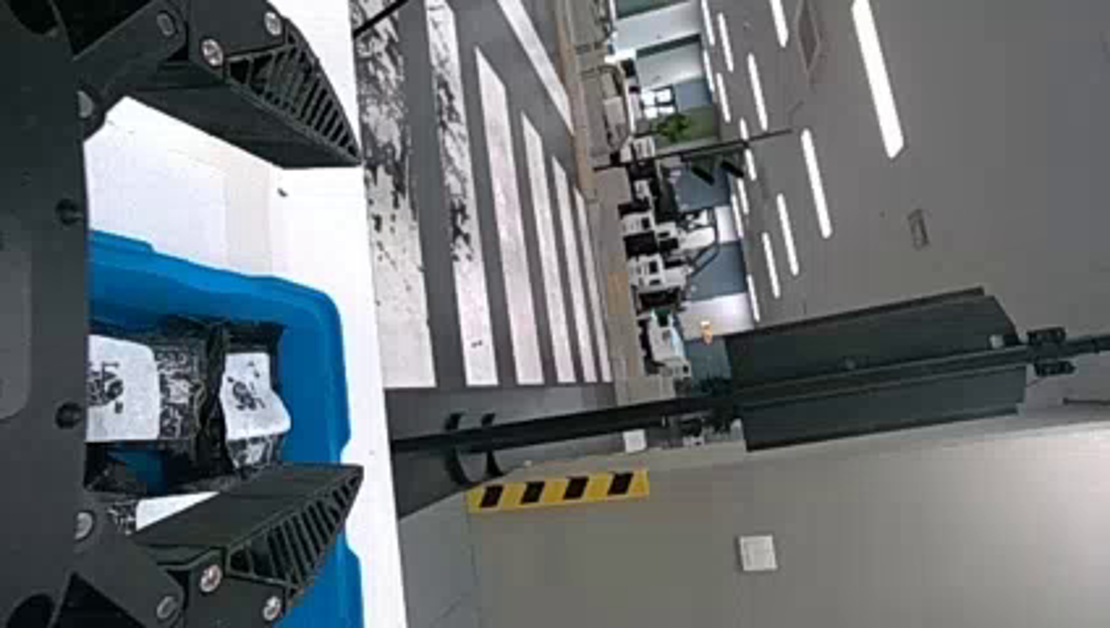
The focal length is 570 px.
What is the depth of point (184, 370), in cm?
34.3
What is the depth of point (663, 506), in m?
2.214
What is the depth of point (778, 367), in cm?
154.5
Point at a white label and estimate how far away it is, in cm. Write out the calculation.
Position in the image: (124, 399)
Endpoints: (123, 341), (123, 440)
Span in the image = 440 - 341 = 99 px
Real span ≈ 5.5 cm
Distance from the camera = focal length · real span / span in the image = 570 · 5.5 / 99 = 31.7 cm
